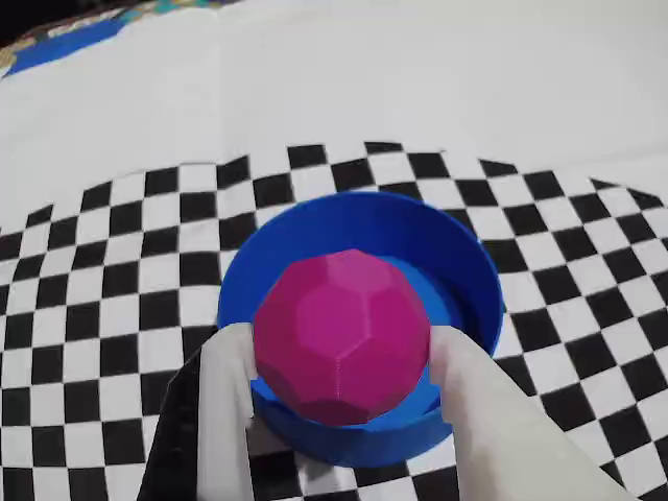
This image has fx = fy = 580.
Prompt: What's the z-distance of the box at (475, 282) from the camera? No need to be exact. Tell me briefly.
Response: It's 22 centimeters away.

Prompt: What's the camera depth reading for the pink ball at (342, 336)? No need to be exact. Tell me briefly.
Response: It's about 11 centimeters away.

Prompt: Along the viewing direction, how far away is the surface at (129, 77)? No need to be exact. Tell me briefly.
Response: It's about 35 centimeters away.

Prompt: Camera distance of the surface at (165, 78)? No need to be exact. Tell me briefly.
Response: The surface at (165, 78) sits about 35 centimeters away.

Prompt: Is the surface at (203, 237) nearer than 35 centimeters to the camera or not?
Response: yes

